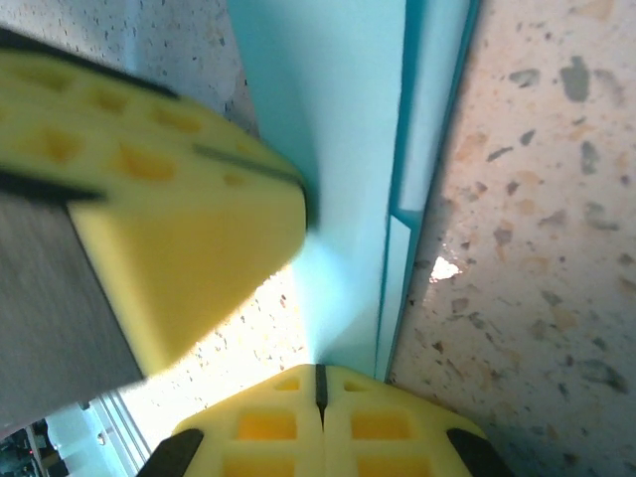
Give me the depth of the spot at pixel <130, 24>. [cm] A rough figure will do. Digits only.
12
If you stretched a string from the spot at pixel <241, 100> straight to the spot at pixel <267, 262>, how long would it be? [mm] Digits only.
43
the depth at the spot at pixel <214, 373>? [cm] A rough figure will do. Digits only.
14
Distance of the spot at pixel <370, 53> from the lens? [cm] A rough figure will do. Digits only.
6
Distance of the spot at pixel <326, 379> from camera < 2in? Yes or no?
no
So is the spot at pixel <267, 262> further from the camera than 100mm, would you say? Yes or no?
no
